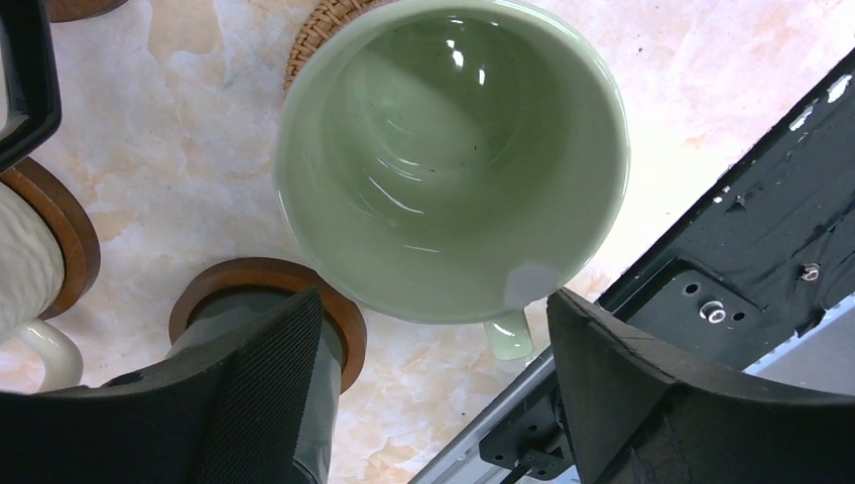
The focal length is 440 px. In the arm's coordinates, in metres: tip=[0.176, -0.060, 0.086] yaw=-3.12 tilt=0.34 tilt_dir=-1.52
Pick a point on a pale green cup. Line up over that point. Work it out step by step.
Pale green cup: at (453, 168)
Spot straight below the gripper: (434, 298)
Gap right in the picture: about 0.007 m
Gap up in the picture: about 0.024 m
Picture right, in the arm's axes = (cos(yaw), sin(yaw)) = (cos(-3.12), sin(-3.12)) = (-1.000, -0.022)
Picture up, in the arm's axes = (-sin(yaw), cos(yaw)) = (0.022, -1.000)
Move = gap right * picture right + gap up * picture up = 0.007 * (-1.000, -0.022) + 0.024 * (0.022, -1.000) = (-0.006, -0.024) m
Goal = tip + move = (0.176, -0.060) + (-0.006, -0.024) = (0.170, -0.084) m
Distance to move = sqrt((-0.006)^2 + (-0.024)^2) = 0.025 m
Lined up already (within 0.02 m)? 0.025 >= 0.02, so no
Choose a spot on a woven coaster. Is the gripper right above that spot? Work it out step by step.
Woven coaster: at (331, 19)
Spot straight below the gripper: (434, 298)
Gap right in the picture: about -0.041 m
Gap up in the picture: about 0.082 m
Picture right, in the arm's axes = (cos(yaw), sin(yaw)) = (cos(-3.12), sin(-3.12)) = (-1.000, -0.022)
Picture up, in the arm's axes = (-sin(yaw), cos(yaw)) = (0.022, -1.000)
Move = gap right * picture right + gap up * picture up = -0.041 * (-1.000, -0.022) + 0.082 * (0.022, -1.000) = (0.043, -0.081) m
Goal = tip + move = (0.176, -0.060) + (0.043, -0.081) = (0.219, -0.141) m
Distance to move = sqrt(0.043^2 + (-0.081)^2) = 0.092 m
Lined up (within 0.02 m)? 0.092 >= 0.02, so no
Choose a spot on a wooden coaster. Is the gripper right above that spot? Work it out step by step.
Wooden coaster: at (27, 178)
Spot straight below the gripper: (434, 298)
Gap right in the picture: about -0.183 m
Gap up in the picture: about 0.018 m
Picture right, in the arm's axes = (cos(yaw), sin(yaw)) = (cos(-3.12), sin(-3.12)) = (-1.000, -0.022)
Picture up, in the arm's axes = (-sin(yaw), cos(yaw)) = (0.022, -1.000)
Move = gap right * picture right + gap up * picture up = -0.183 * (-1.000, -0.022) + 0.018 * (0.022, -1.000) = (0.183, -0.014) m
Goal = tip + move = (0.176, -0.060) + (0.183, -0.014) = (0.359, -0.074) m
Distance to move = sqrt(0.183^2 + (-0.014)^2) = 0.184 m
Lined up (within 0.02 m)? 0.184 >= 0.02, so no
